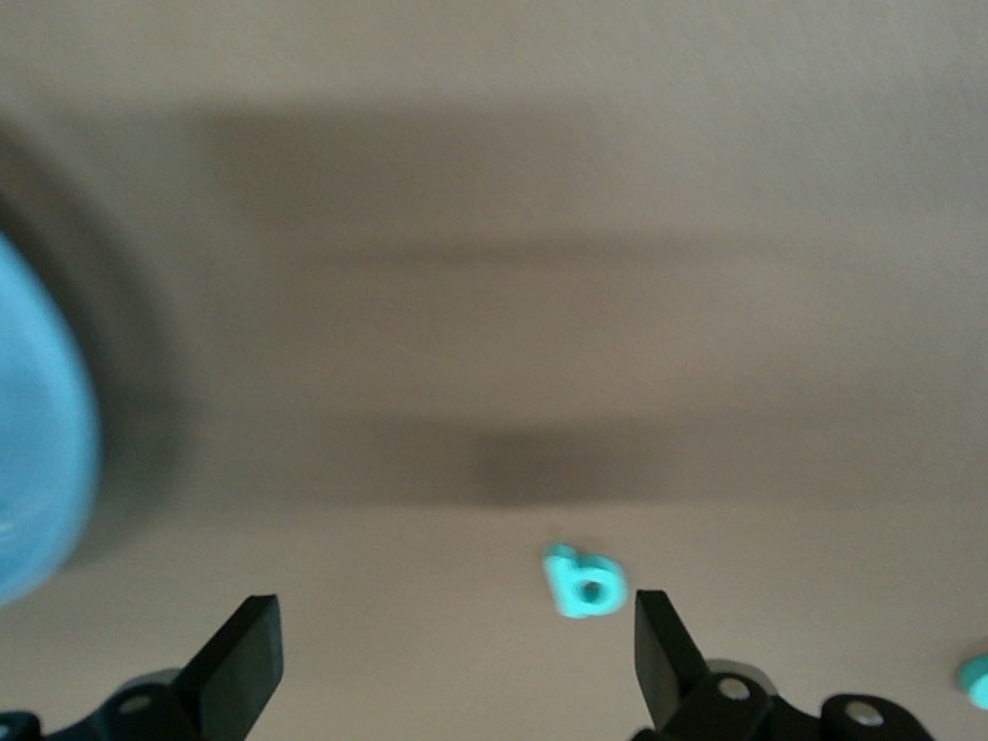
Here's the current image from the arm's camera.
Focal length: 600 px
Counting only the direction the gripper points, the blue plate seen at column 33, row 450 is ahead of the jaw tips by forty-eight millimetres.
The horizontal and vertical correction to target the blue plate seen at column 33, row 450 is one hundred fifty-four millimetres to the left and thirty-two millimetres up.
